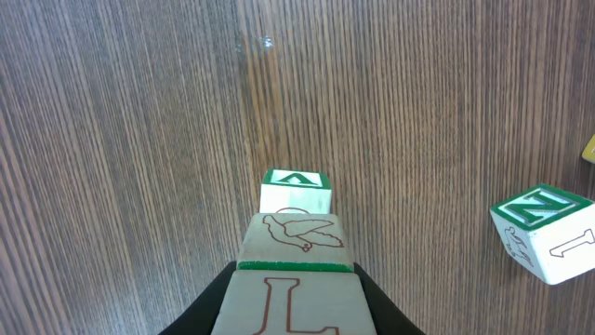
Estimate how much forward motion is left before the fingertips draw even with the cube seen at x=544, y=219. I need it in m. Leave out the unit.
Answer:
0.040
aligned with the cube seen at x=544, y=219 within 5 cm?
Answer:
no
